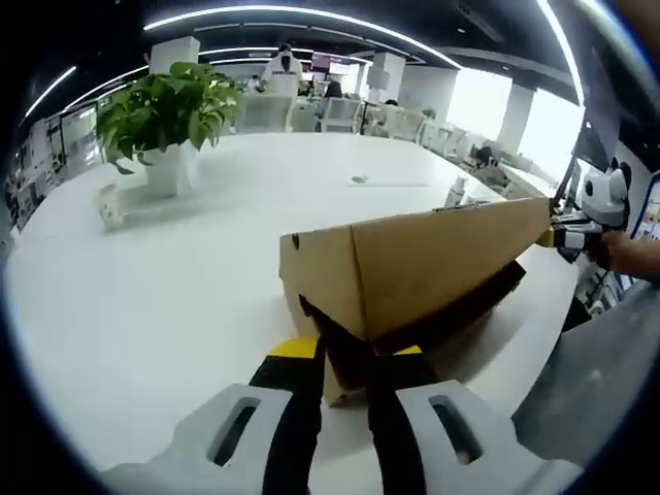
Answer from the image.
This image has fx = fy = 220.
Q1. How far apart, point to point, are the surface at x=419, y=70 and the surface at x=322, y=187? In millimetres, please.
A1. 7025 mm

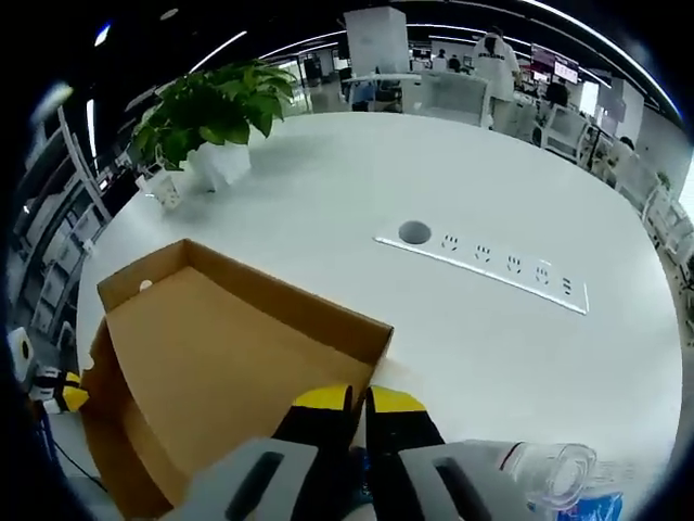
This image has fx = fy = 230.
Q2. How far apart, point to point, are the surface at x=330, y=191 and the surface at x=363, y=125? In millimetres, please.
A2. 389 mm

